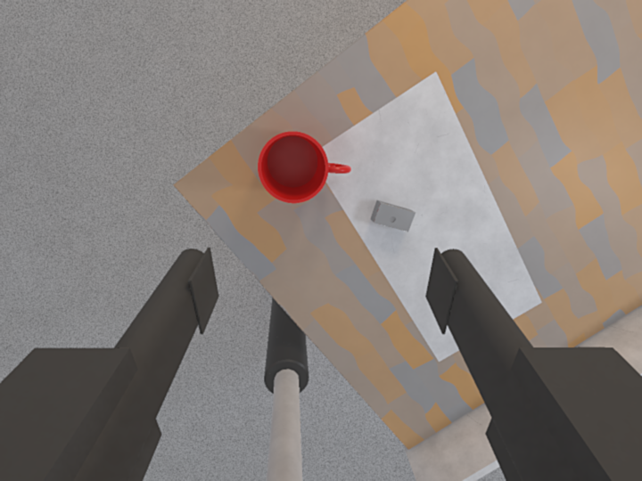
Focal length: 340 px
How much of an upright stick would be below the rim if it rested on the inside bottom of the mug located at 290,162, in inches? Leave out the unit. 4.4
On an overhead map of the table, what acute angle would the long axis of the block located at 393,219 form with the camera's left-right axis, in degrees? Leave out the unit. 16
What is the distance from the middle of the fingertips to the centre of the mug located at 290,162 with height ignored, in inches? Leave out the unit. 0.4
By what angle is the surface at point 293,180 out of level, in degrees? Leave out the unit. 0
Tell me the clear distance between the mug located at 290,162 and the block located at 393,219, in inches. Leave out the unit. 3.4
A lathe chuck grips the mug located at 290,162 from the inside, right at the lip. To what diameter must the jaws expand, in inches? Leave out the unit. 3.4
